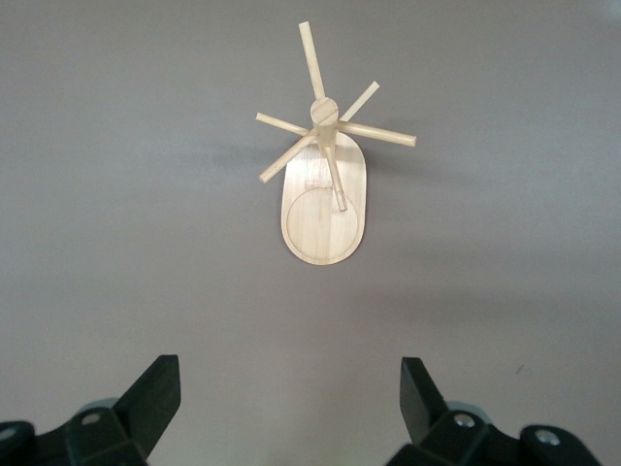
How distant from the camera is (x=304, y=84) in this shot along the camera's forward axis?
0.611 meters

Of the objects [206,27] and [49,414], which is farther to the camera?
[49,414]

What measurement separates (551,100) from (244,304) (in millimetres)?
606

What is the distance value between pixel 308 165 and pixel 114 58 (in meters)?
0.367

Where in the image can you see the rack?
[326,189]

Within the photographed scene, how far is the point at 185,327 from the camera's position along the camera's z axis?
66.1 cm

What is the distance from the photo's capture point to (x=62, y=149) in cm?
63.6

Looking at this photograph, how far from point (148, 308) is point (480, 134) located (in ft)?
2.082

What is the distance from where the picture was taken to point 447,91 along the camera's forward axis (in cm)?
60.2

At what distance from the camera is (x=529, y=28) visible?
1.927ft

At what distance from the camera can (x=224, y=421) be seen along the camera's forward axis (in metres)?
0.676

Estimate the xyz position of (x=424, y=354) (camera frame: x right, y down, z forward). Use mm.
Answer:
(192, 203, 648)

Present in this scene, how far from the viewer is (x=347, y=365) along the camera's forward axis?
0.655 metres

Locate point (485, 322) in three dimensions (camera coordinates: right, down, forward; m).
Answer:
(0.293, 0.146, 0.637)

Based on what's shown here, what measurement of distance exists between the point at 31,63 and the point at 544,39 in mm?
837

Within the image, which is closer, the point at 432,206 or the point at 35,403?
the point at 432,206

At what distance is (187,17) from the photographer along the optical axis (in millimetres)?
607

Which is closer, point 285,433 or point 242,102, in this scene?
point 242,102
